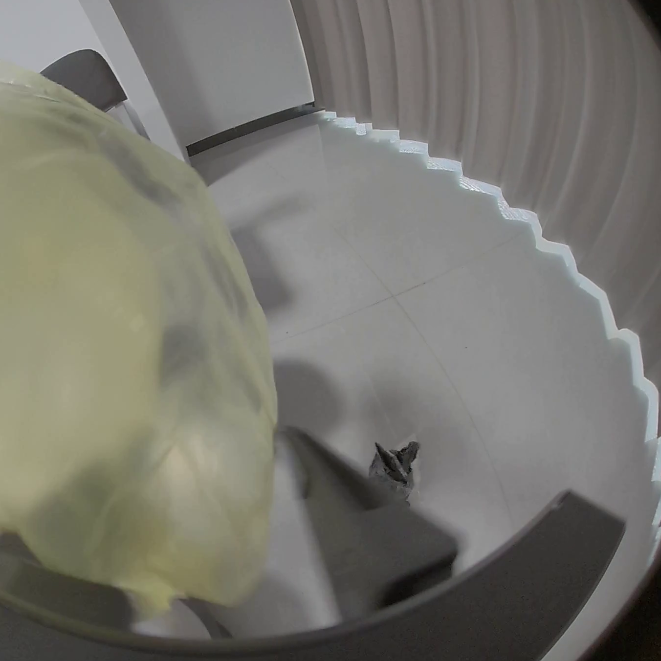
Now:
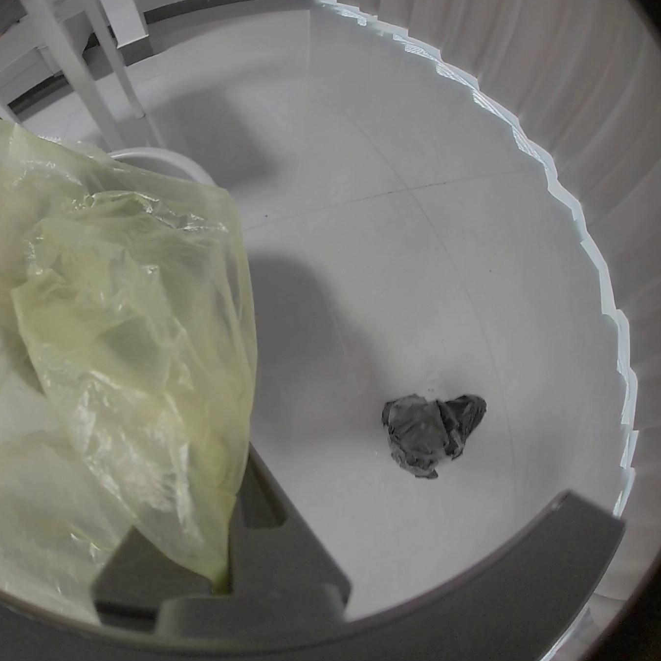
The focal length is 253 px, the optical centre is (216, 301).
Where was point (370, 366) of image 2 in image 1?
[362, 434]
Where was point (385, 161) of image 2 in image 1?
[375, 276]
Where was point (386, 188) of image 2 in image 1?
[375, 300]
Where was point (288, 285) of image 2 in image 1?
[302, 381]
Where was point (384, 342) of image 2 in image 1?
[372, 416]
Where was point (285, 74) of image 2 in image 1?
[299, 208]
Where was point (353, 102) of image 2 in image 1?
[352, 226]
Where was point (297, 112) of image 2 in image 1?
[309, 244]
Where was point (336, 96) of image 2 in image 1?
[339, 223]
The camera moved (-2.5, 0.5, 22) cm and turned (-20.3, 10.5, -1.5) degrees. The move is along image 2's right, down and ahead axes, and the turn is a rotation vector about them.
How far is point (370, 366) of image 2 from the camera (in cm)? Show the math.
Same point in image 1: (362, 434)
Lens distortion: too large to triangulate
Depth by eye ≈ 33.6 cm
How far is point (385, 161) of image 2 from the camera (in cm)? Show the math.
Same point in image 1: (375, 276)
Lens distortion: too large to triangulate
Depth by eye ≈ 44.3 cm
